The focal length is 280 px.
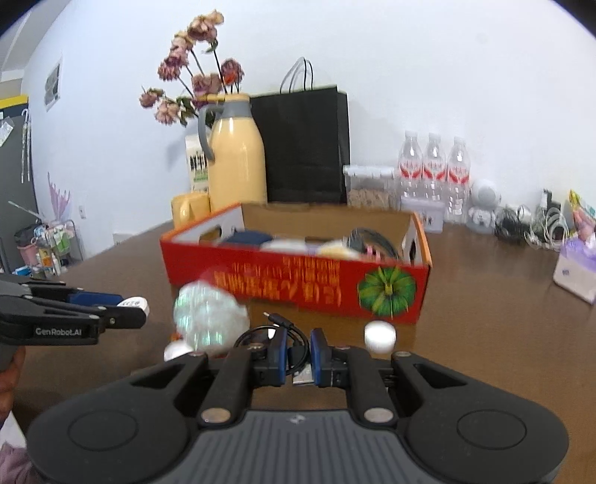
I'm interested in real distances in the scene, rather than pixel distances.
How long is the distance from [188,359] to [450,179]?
0.68 m

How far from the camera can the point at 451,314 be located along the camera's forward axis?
28.4 cm

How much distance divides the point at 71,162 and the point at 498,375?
2.07 m

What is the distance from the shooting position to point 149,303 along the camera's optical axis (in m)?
0.32

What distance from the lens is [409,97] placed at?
567 millimetres

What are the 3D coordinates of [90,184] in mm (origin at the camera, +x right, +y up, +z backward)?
(-1187, 483, -1196)

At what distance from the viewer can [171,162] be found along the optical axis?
925 mm

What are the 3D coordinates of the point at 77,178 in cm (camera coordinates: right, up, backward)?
(-136.4, 56.2, -123.5)

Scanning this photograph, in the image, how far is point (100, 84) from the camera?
0.90 meters

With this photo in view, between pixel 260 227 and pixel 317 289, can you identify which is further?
pixel 260 227

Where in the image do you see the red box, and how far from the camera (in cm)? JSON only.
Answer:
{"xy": [298, 277], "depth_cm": 28.7}

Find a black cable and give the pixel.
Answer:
(298,340)

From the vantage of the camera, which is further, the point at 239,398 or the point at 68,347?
the point at 68,347

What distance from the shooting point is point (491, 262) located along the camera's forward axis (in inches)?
16.24

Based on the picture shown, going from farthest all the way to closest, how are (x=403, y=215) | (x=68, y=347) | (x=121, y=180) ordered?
(x=121, y=180) > (x=403, y=215) > (x=68, y=347)

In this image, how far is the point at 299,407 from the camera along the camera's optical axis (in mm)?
187

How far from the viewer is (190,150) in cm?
65.7

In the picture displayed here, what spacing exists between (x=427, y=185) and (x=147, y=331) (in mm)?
646

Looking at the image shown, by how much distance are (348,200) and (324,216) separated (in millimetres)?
170
